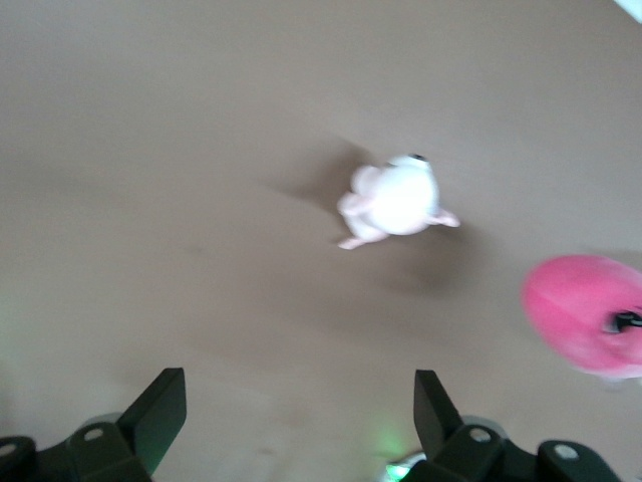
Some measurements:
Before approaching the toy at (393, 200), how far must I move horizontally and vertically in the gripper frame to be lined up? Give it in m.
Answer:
0.101 m to the right and 0.090 m up.
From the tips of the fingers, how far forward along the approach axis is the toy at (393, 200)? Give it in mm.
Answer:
~359 mm.
